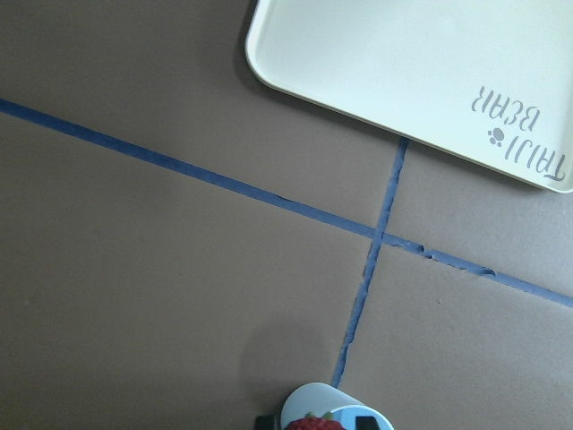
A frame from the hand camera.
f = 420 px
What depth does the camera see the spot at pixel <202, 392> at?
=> 34.3 cm.
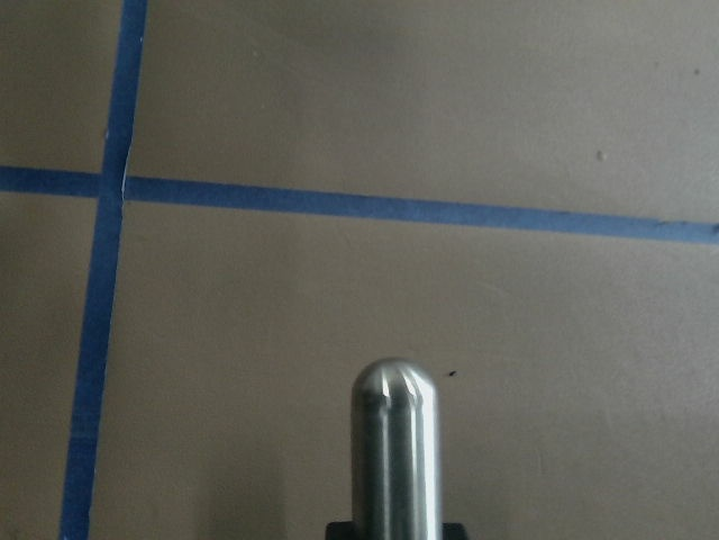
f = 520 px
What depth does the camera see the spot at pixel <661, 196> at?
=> 23.7 cm.
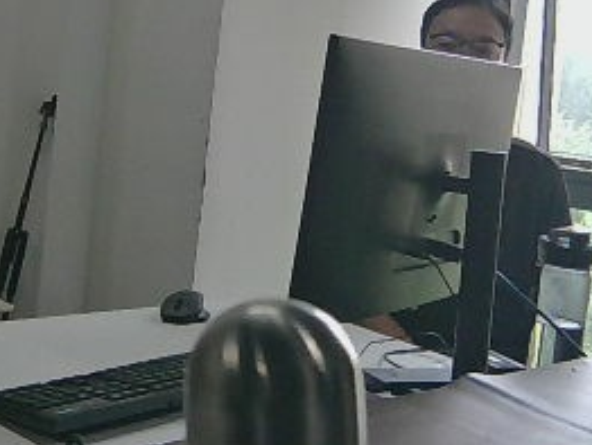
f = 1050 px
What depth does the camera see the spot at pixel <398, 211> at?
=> 126.2 cm.
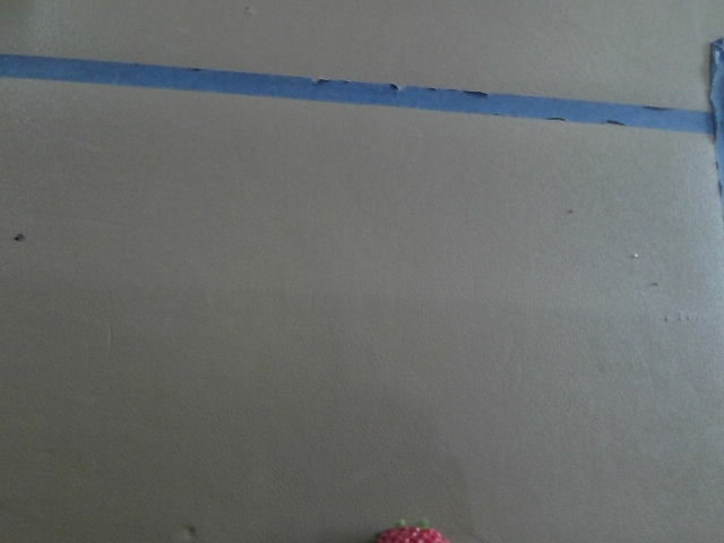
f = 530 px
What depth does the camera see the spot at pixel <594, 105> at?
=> 21.2 cm.
